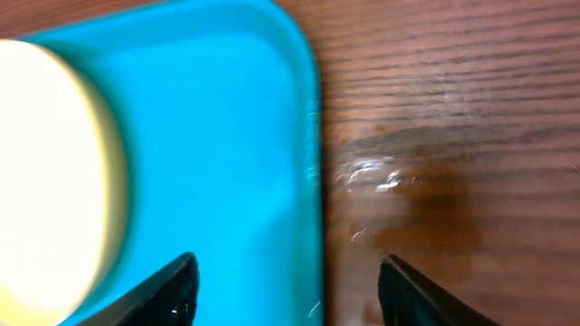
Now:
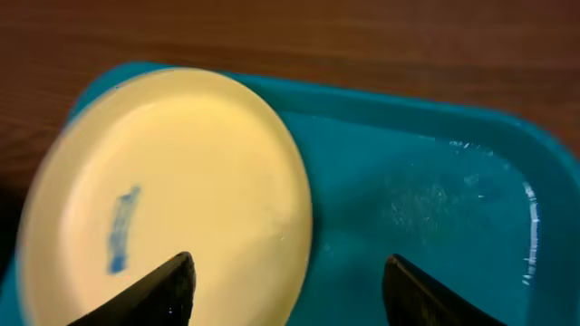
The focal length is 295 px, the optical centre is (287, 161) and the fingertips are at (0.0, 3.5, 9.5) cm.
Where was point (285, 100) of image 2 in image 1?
[83, 46]
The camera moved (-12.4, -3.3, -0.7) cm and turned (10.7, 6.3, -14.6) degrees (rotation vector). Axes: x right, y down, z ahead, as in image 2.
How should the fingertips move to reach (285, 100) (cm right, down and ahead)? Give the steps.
In image 1: (83, 46)
Lens distortion: small
Without the rotation = (83, 46) rotated by (-10.7, -6.3, 14.6) degrees = (79, 48)
Parallax in x = 79 − 285 = -206 px
Pixels from centre = 79 − 287 = -208 px
Depth = (focal length × move right − pixels from centre × move ahead) / parallax = (295 × (-12.4) − (-208) × (-0.7)) / (-206) = (-3658 − 145.6) / (-206) = -3803.6 / (-206) = 18.5 cm
Right of the camera = (x − centre x) × depth / focal length = (285 − 287) × 18.5 / 295 = -0.1 cm
Down from the camera = (y − centre y) × depth / focal length = (100 − 161) × 18.5 / 295 = -3.8 cm
From the fingertips = (right, down, depth) − fingertips = (-0.1, -3.8, 18.5) − (0.0, 3.5, 9.5) = (-0.1, -7.3, 9.0) cm
Is that point where the fingertips would close? no
